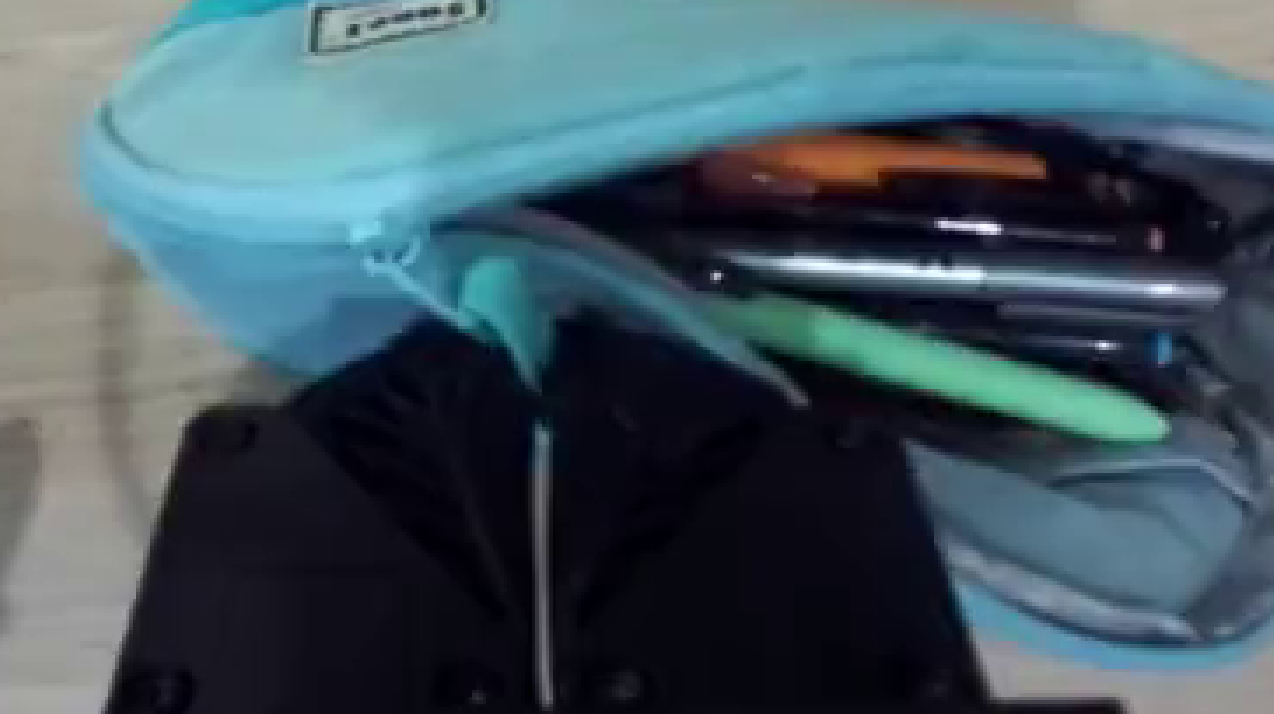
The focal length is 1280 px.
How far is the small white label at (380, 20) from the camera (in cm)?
23.3
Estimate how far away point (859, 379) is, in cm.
23.8
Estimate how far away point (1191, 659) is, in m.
0.216
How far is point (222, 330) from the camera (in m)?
0.263
